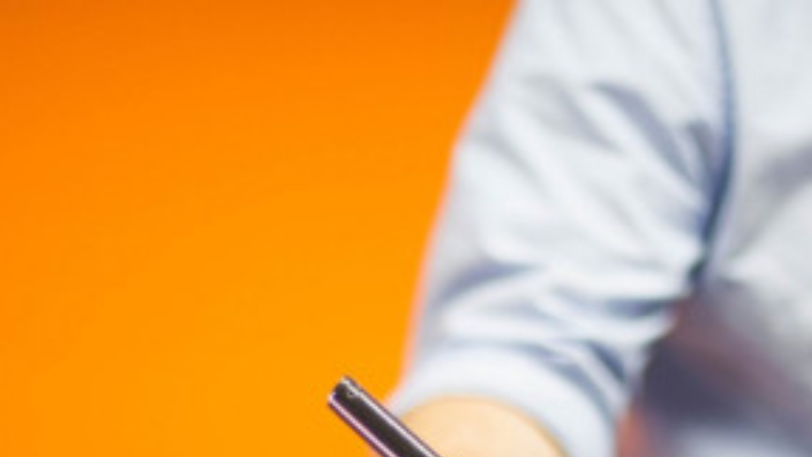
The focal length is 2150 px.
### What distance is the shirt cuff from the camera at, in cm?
92.7

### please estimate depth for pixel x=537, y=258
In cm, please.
100.5

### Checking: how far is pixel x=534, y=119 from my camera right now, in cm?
104.2

